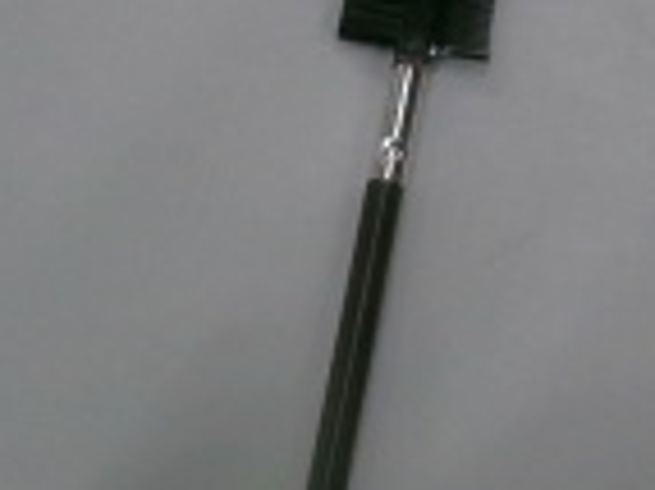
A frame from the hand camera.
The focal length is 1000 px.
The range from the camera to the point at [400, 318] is 0.159 m.
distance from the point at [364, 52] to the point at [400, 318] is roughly 0.046 m
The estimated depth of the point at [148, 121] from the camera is 0.167 m.
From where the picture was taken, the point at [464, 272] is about 0.162 m away.
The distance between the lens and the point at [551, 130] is 0.170 m.
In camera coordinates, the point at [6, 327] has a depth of 0.155 m.
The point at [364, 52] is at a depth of 0.173 m.
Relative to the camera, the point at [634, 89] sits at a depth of 0.173 m.
